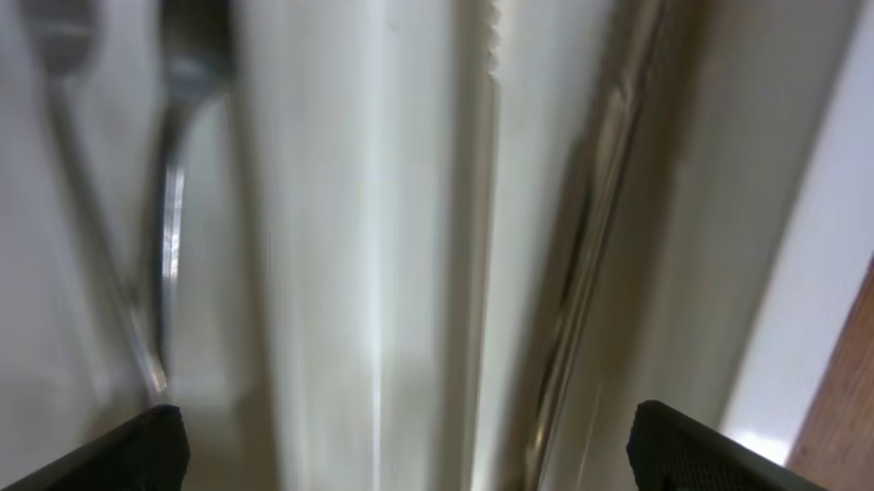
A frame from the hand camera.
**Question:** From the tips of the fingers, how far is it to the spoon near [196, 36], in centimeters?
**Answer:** Roughly 11.4 centimeters.

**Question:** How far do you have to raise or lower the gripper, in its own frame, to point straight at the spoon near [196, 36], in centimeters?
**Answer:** 7.1 centimeters up.

